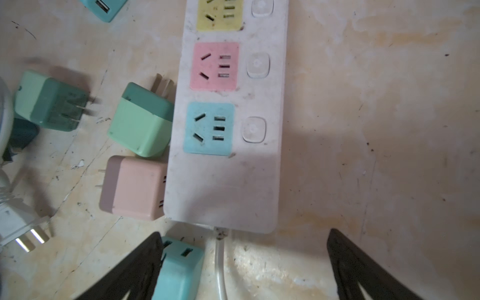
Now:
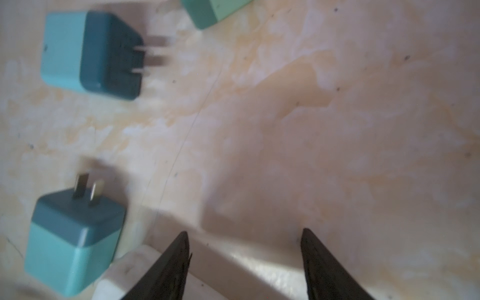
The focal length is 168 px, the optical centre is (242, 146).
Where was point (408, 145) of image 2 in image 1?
out of view
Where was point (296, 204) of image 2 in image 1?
out of view
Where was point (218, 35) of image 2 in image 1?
out of view
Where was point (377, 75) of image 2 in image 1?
out of view
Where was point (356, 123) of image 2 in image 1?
out of view
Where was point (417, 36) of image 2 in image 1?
out of view
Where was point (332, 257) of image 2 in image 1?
on the gripper
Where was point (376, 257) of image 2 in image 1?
out of view
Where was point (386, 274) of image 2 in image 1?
out of view
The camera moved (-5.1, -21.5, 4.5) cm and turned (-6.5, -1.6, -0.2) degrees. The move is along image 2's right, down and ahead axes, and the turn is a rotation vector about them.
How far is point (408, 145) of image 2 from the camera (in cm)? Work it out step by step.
In image 1: out of view, so can't triangulate
Estimated depth ≈ 8.7 cm
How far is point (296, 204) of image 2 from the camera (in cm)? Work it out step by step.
In image 1: out of view, so can't triangulate
Estimated depth ≈ 9.7 cm
